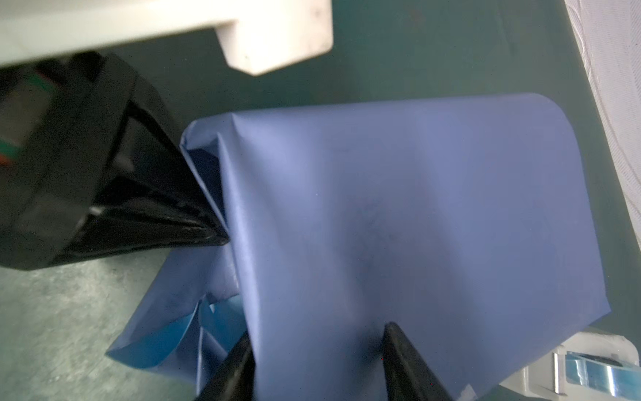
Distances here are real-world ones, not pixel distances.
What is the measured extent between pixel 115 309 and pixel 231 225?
0.336 ft

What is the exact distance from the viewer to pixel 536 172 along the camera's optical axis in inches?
6.03

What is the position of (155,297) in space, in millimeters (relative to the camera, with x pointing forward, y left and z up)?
(132, 89, -49)

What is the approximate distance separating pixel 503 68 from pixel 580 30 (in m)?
0.199

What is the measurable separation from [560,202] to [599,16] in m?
0.364

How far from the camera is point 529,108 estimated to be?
0.161 meters

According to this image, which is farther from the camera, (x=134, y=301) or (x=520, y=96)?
(x=520, y=96)

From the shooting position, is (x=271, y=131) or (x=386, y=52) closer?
(x=271, y=131)

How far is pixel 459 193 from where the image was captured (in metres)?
0.123

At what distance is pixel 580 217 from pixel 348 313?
0.185 meters

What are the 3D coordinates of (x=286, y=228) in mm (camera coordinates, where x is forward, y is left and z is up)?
(81, 11, -9)

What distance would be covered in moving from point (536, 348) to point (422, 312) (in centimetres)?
8.4

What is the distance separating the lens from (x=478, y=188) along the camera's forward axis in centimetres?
13.0

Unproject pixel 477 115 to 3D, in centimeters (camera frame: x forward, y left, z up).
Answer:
(13.9, -8.9, 4.5)

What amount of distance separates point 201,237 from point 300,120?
7.8cm

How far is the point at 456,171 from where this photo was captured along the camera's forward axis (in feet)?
0.409

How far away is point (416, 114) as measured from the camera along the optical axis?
11.9cm

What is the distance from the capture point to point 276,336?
75 mm

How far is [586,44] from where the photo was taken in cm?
34.6

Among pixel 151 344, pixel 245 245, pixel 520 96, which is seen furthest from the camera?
pixel 520 96

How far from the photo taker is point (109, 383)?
0.122 metres

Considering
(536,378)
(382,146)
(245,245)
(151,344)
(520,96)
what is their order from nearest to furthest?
1. (245,245)
2. (382,146)
3. (151,344)
4. (520,96)
5. (536,378)

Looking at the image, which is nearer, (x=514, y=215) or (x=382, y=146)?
(x=382, y=146)
